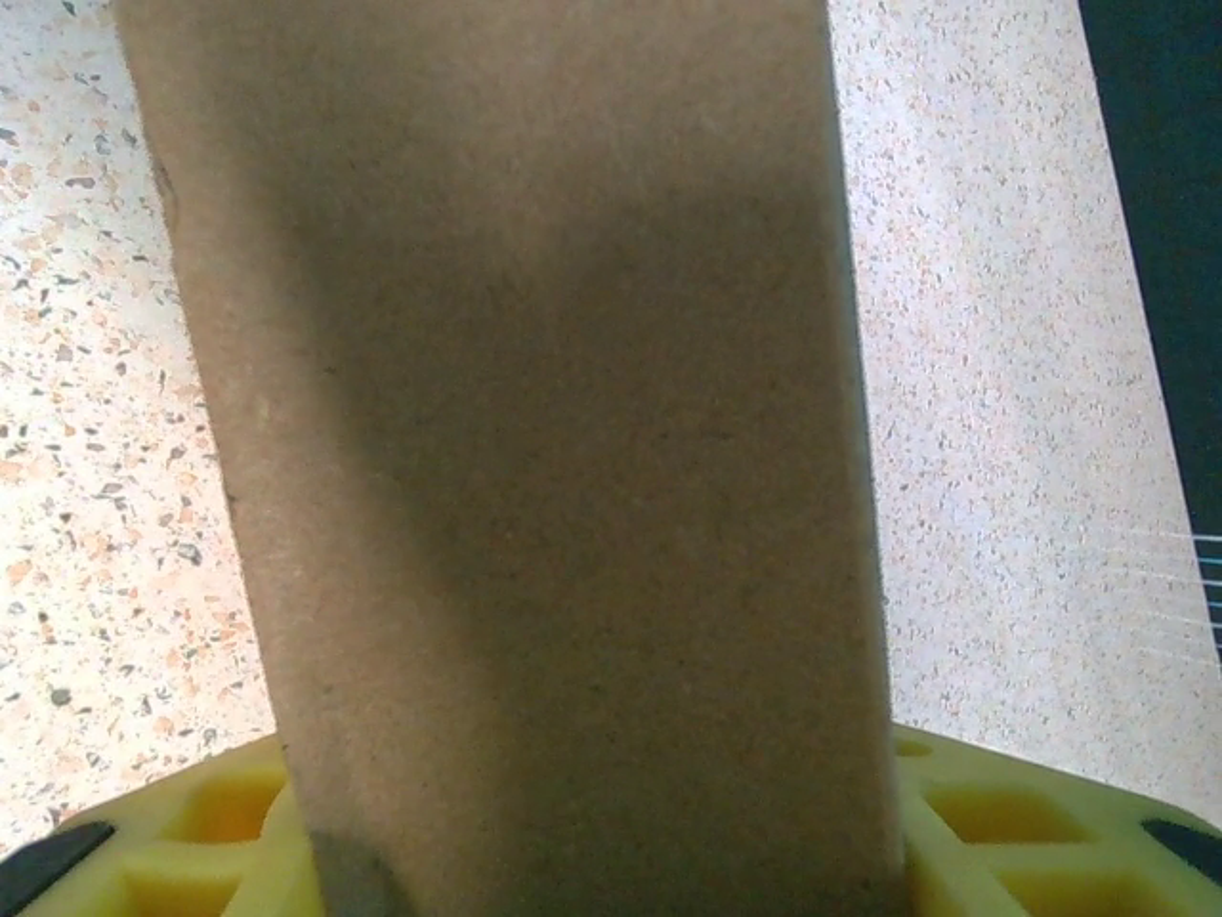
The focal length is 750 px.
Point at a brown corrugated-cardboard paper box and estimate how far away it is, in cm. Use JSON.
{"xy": [535, 383], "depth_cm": 5.6}
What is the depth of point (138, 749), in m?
0.160
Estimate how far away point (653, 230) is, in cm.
5.4
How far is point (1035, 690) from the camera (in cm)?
37.8
